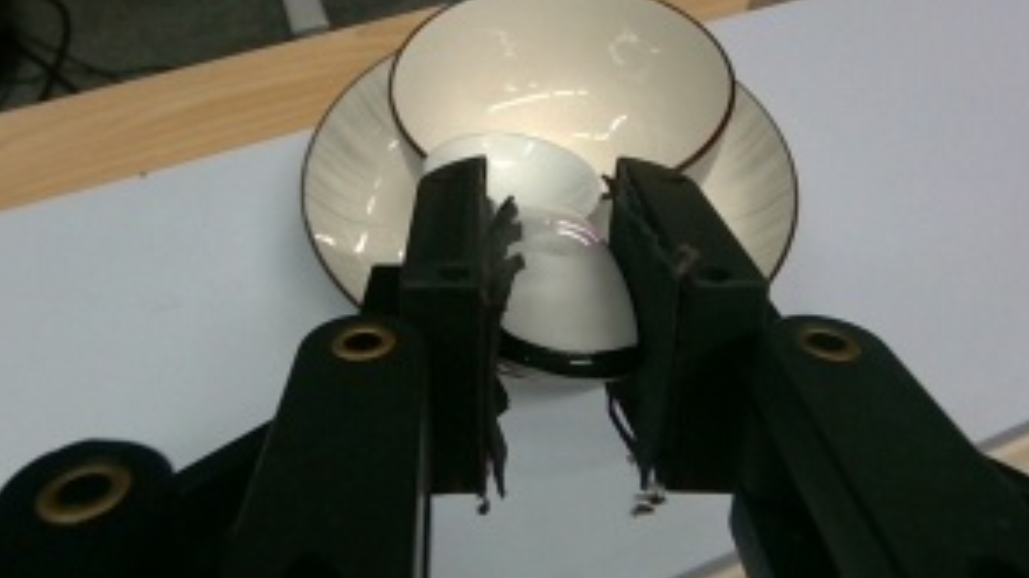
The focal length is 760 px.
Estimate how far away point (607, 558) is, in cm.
22.0
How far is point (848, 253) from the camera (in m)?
0.289
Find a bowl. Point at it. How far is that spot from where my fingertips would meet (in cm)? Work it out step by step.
Where the fingertips would meet: at (544, 250), depth ≈ 11.4 cm
Bowl: at (575, 64), depth ≈ 29.7 cm
Ahead = object depth - fingertip depth = 29.7 - 11.4 = 18.3 cm
Right of the fingertips ≈ 2.8 cm
Down from the fingertips ≈ -6.0 cm
Distance = √(ahead² + right² + down²) = √(18.3² + 2.8² + (-6.0)²) = 19.5 cm
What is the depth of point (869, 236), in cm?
29.5
